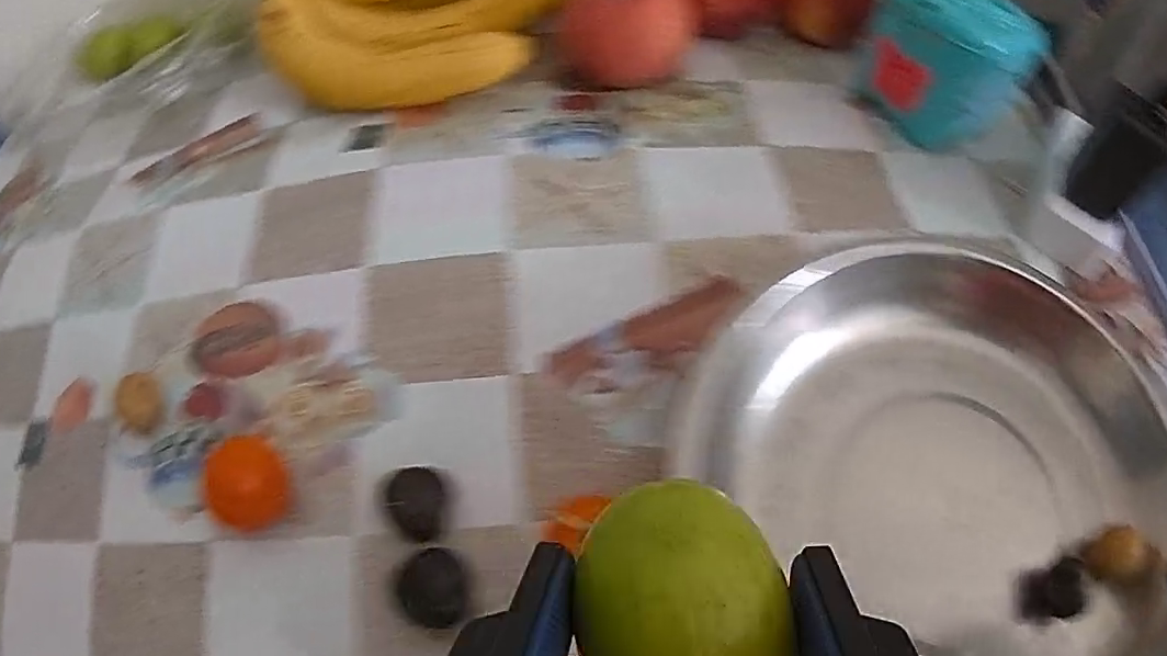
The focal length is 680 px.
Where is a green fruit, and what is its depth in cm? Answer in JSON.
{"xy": [684, 633], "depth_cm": 9.6}
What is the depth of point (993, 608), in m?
0.24
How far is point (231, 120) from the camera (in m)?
0.33
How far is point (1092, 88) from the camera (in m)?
0.39
